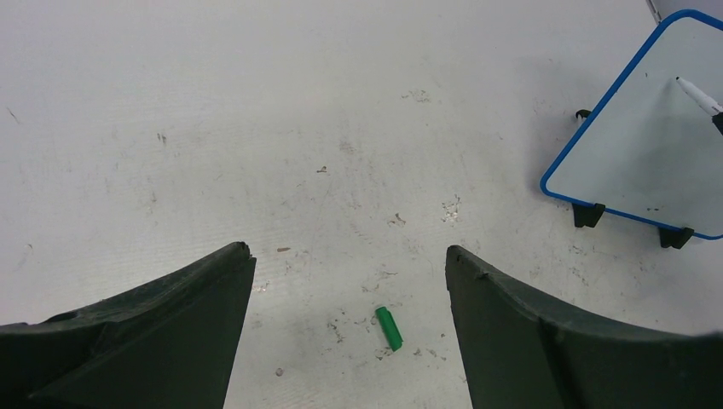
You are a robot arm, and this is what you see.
Q1. Suppose someone at the camera is told the white marker seen at <703, 100> is leftward of the green marker seen at <390, 330>. Were they told the truth?
[A] yes
[B] no
A1. [B] no

Q2. Which direction, right or left in the image, do you nudge the green marker seen at <390, 330> to move it farther from the white marker seen at <703, 100>?
[A] right
[B] left
A2. [B] left

